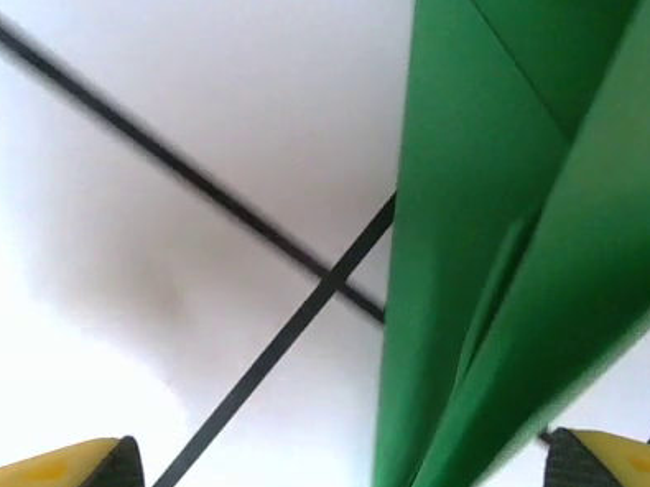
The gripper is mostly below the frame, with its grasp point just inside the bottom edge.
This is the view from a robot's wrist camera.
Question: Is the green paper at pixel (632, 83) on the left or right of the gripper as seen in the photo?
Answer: right

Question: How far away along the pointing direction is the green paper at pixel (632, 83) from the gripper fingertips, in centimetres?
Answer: 6.4

